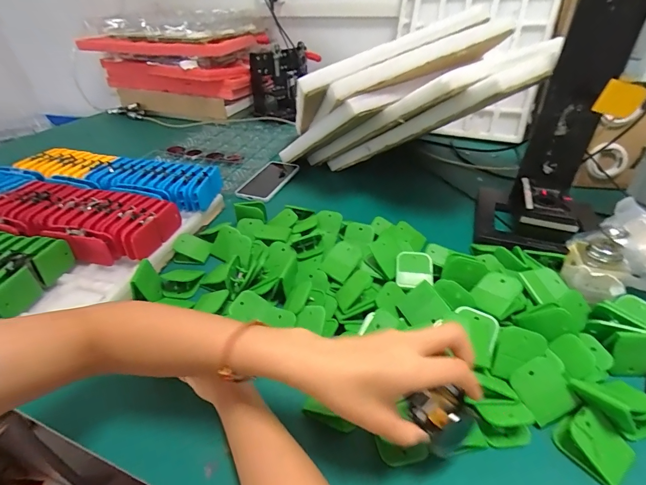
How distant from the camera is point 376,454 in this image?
331mm

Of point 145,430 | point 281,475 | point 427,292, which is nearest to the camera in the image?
point 281,475

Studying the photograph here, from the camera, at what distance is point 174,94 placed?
3.605ft

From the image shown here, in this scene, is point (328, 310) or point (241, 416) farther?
point (328, 310)

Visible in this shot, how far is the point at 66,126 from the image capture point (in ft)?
3.695

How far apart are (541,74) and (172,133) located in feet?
3.236

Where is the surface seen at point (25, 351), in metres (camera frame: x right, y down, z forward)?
(-0.215, 0.079, 0.253)

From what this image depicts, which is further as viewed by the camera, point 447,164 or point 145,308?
point 447,164

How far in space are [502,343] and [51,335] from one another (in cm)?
41.3

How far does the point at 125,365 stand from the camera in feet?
0.962

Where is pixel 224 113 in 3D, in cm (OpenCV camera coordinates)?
(-29.4, -38.7, 104.8)

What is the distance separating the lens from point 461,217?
73.3 centimetres

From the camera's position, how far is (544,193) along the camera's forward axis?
616 mm

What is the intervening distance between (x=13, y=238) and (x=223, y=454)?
1.387ft

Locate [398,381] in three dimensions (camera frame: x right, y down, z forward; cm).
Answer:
(5.4, 9.9, 24.9)

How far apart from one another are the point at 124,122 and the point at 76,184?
642mm

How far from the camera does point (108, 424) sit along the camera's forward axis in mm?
354

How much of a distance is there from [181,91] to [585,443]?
121.1cm

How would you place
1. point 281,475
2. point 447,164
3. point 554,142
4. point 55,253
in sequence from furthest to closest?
point 447,164, point 554,142, point 55,253, point 281,475

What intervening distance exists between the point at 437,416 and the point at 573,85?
0.548 m

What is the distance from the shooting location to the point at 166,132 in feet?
3.636

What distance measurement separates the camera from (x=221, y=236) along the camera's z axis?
57.8 centimetres

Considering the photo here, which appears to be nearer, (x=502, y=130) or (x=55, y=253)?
(x=55, y=253)
